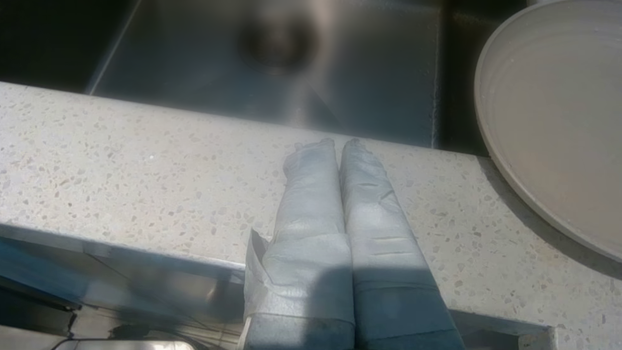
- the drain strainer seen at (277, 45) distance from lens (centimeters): 58.1
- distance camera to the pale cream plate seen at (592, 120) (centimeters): 26.4
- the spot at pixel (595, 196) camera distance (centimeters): 24.1
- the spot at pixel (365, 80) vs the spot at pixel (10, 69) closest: spot at pixel (10, 69)
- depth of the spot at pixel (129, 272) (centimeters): 28.9
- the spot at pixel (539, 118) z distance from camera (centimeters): 25.9
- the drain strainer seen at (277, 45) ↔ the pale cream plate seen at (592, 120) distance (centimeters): 41.8
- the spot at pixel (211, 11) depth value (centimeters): 61.2
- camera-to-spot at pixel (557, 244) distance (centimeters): 23.6
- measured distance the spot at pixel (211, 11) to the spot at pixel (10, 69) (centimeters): 28.5
